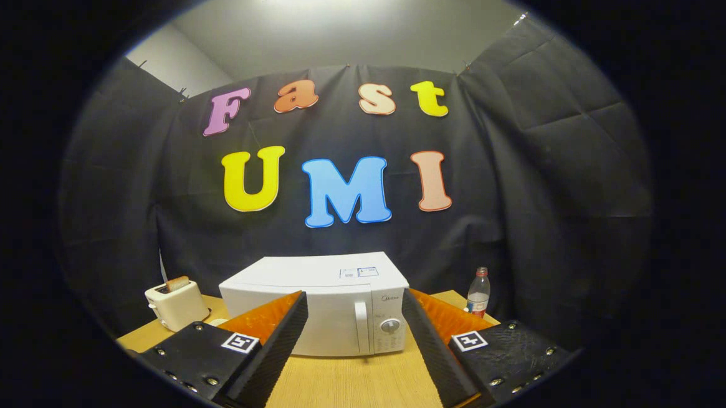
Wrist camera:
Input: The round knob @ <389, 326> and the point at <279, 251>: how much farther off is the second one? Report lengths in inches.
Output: 16.8
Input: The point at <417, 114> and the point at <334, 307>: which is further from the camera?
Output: point at <417, 114>
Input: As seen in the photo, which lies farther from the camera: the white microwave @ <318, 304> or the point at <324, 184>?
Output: point at <324, 184>
